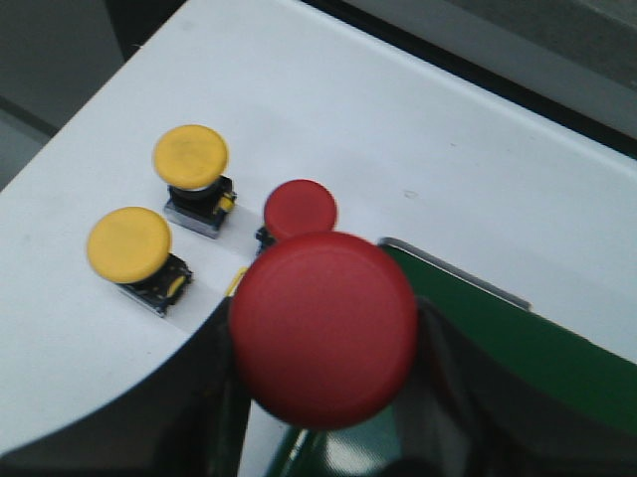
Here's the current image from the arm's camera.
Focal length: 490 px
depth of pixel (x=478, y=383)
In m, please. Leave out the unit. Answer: 0.081
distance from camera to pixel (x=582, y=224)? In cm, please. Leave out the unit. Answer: 34.5
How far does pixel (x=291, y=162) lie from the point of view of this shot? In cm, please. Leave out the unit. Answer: 34.1
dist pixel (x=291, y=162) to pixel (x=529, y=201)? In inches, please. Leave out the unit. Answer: 6.7
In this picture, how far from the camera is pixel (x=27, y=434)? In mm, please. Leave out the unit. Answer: 255
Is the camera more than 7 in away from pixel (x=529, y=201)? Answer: Yes
